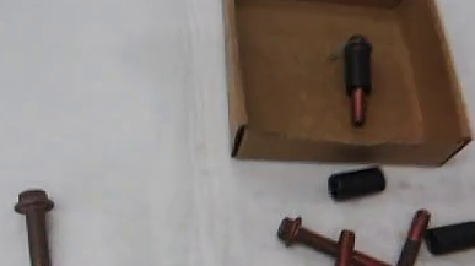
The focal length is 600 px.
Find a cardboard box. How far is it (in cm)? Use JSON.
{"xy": [255, 53], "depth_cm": 43.2}
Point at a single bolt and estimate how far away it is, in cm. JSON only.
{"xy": [37, 255], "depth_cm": 32.5}
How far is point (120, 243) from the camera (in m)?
0.34
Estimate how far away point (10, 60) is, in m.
0.39
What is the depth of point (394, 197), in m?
0.40
